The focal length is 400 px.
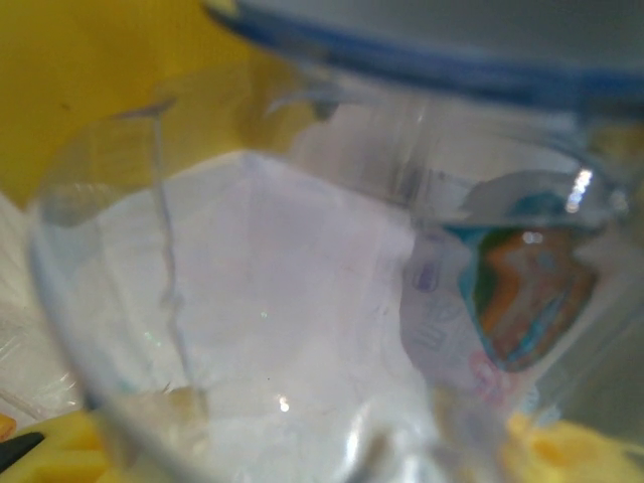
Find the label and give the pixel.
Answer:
(523, 292)

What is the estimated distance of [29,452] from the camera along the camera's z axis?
5.8cm

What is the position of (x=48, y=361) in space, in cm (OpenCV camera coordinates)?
(-24.6, 10.9, 35.2)

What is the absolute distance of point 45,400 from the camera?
330 millimetres

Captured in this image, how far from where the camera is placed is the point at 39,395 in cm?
33.1

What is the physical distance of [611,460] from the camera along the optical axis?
0.06 m

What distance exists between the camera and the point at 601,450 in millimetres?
57

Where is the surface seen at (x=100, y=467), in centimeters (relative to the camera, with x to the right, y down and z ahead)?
(-3.3, 3.4, 5.9)

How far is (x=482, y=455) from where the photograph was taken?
66 millimetres

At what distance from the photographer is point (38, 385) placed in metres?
0.34

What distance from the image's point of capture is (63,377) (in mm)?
345
